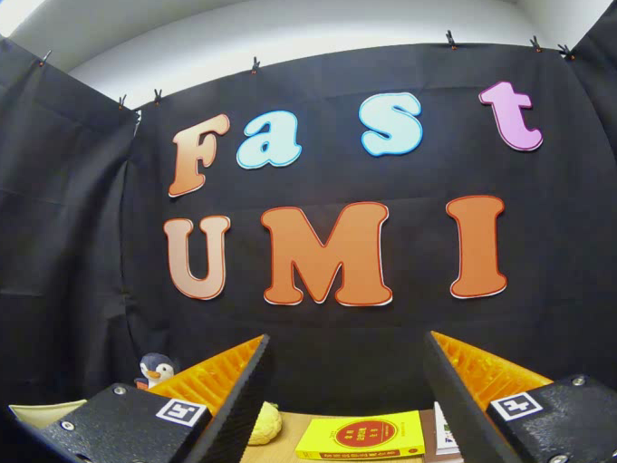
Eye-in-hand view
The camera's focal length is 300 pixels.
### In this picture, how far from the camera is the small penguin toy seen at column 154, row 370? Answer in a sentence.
The small penguin toy seen at column 154, row 370 lies at roughly 23.5 inches from the camera.

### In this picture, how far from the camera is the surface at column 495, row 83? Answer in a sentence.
The surface at column 495, row 83 lies at roughly 27.4 inches from the camera.

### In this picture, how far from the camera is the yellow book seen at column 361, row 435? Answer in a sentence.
The yellow book seen at column 361, row 435 lies at roughly 18.4 inches from the camera.

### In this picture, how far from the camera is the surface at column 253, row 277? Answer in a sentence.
The surface at column 253, row 277 lies at roughly 33.0 inches from the camera.

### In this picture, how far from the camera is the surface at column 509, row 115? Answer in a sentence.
The surface at column 509, row 115 lies at roughly 26.4 inches from the camera.

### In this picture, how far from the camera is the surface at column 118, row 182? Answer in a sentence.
The surface at column 118, row 182 lies at roughly 43.6 inches from the camera.

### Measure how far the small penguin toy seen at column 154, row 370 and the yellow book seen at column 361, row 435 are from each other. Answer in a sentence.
The distance separating the small penguin toy seen at column 154, row 370 and the yellow book seen at column 361, row 435 is roughly 20.1 inches.

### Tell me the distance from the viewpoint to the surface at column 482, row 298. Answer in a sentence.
Relative to the camera, the surface at column 482, row 298 sits at a depth of 24.8 inches.

